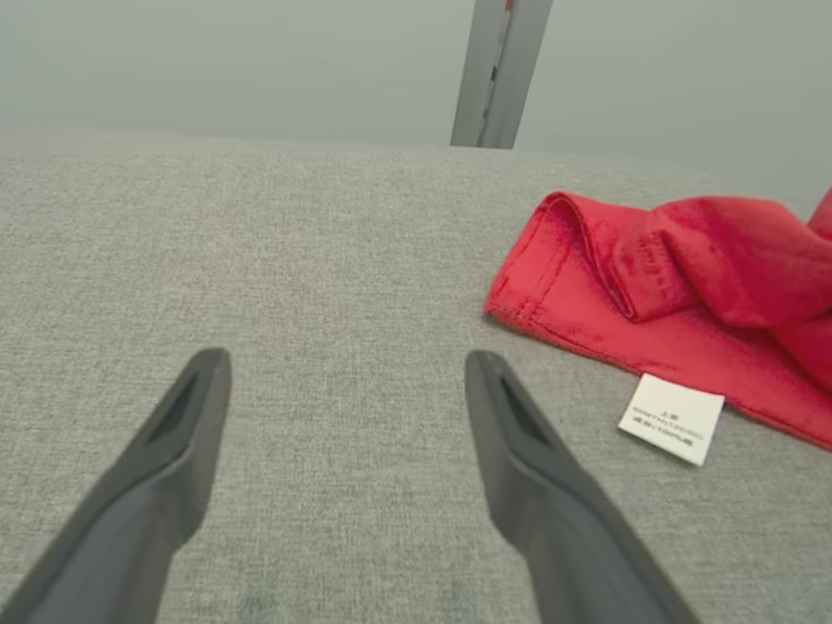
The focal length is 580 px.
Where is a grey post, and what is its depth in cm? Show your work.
Position in the image: (510, 32)
Edges: (471, 27), (543, 40)
Apparent size = sqrt((543 - 471)^2 + (40 - 27)^2) = 73 px
True size: about 7.6 cm
Distance = focal length * true size / apparent size = 580 * 7.6 / 73 = 60.4 cm
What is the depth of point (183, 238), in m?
0.255
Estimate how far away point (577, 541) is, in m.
0.069
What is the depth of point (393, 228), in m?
0.270
